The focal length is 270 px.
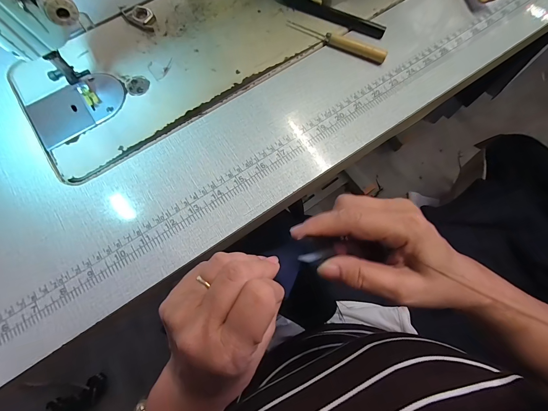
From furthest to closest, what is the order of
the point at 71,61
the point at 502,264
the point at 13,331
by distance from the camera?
the point at 502,264
the point at 71,61
the point at 13,331

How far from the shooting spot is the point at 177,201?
0.26m

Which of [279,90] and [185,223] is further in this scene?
[279,90]

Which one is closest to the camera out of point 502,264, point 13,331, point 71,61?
point 13,331

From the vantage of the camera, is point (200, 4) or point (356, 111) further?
point (200, 4)

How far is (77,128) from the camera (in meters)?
0.29

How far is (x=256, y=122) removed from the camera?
28.8 centimetres

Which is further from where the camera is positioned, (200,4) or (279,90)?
(200,4)

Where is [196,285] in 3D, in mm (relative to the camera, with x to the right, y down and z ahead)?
(-46, 47, 161)

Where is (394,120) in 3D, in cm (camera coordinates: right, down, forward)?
(12.6, -8.9, 28.6)

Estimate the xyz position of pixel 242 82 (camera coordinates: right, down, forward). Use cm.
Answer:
(-3.4, -13.6, 30.2)

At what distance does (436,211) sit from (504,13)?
0.39 meters

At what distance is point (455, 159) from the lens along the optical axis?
109.1cm

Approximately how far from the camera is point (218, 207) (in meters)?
0.26

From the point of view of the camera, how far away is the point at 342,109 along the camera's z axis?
292 millimetres

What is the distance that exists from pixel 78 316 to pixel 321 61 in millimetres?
347

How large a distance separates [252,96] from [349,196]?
168 millimetres

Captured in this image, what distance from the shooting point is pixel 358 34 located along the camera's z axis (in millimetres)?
322

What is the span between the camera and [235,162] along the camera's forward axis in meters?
0.28

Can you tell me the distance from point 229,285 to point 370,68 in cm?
28.8

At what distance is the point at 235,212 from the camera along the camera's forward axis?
0.854ft

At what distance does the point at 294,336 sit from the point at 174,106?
12.80 inches

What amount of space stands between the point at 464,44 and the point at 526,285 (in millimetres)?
507
